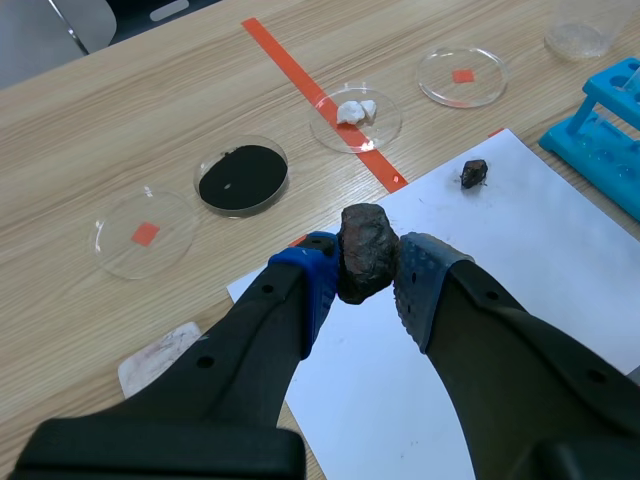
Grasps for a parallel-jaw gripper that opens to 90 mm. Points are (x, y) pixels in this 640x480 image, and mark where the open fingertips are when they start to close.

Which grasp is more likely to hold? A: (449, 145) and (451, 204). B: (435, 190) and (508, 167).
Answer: B

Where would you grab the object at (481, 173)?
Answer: [[448, 170], [495, 185]]

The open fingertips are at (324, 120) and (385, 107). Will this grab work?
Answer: Yes

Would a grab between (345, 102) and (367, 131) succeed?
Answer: Yes

